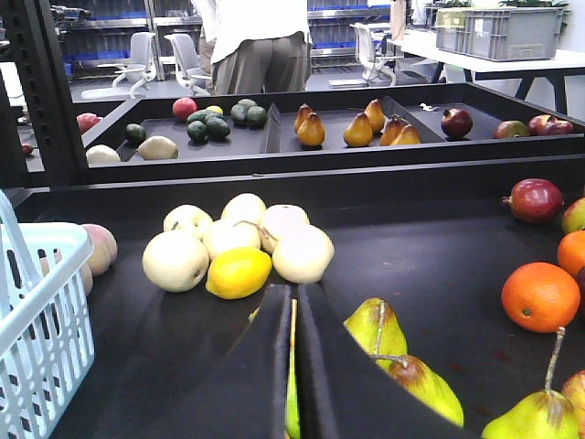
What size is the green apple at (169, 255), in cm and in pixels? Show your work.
True size: about 8.5 cm
Opposite edges: (152, 238), (197, 283)
Apparent size = sqrt((197 - 152)^2 + (283 - 238)^2) = 64 px
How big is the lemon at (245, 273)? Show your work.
True size: about 8.1 cm
Opposite edges: (207, 273), (269, 273)
Apparent size = 269 - 207 = 62 px
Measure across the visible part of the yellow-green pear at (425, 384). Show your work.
True size: about 7.5 cm
Opposite edges: (396, 360), (463, 414)
Apparent size = sqrt((463 - 396)^2 + (414 - 360)^2) = 86 px
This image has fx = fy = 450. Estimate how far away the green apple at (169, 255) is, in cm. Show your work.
Distance = focal length * true size / apparent size = 450 * 8.5 / 64 = 59.8 cm
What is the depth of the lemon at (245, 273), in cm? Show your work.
Distance = focal length * true size / apparent size = 450 * 8.1 / 62 = 58.8 cm
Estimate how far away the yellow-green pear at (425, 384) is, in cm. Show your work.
Distance = focal length * true size / apparent size = 450 * 7.5 / 86 = 39.2 cm
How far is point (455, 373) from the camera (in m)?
0.472
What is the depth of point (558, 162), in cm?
86.2
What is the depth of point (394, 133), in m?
1.087
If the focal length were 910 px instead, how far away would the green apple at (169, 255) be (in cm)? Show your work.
Distance = focal length * true size / apparent size = 910 * 8.5 / 64 = 120.9 cm
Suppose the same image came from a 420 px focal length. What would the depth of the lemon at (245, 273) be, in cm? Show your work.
Distance = focal length * true size / apparent size = 420 * 8.1 / 62 = 54.9 cm
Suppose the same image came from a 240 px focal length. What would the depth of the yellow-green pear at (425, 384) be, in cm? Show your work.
Distance = focal length * true size / apparent size = 240 * 7.5 / 86 = 20.9 cm
